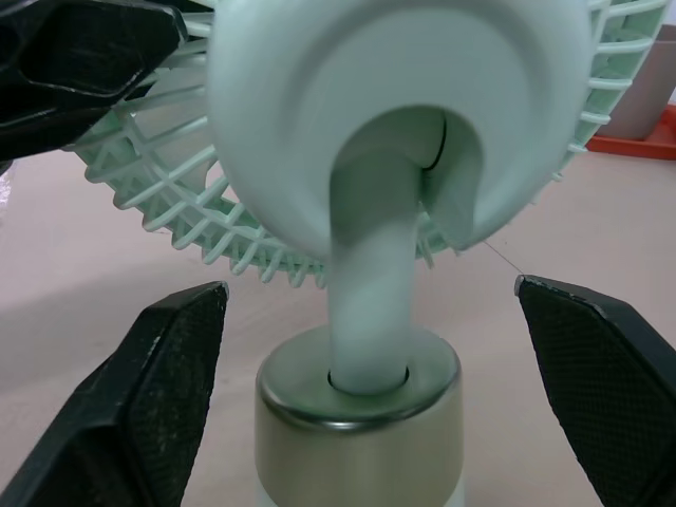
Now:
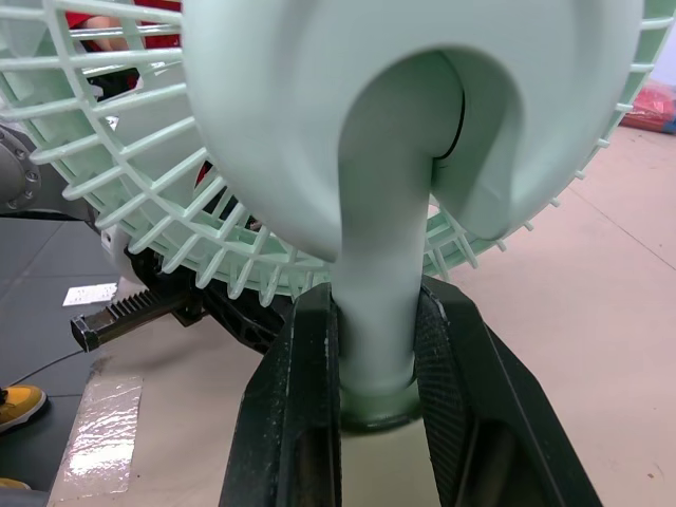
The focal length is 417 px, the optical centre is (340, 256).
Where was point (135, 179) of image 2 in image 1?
moved
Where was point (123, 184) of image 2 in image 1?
moved
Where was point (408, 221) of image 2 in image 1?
moved
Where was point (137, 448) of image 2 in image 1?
out of view
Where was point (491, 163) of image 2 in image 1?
moved
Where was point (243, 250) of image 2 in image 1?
moved
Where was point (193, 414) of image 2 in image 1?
out of view
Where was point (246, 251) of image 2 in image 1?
moved
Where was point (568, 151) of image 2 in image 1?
moved
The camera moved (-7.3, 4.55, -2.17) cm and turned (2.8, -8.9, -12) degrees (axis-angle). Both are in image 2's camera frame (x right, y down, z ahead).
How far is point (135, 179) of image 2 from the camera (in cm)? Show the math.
In image 1: it moved, so can't triangulate
Estimated depth ≈ 7.7 cm
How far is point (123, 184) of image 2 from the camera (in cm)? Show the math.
In image 1: it moved, so can't triangulate
Estimated depth ≈ 8.0 cm
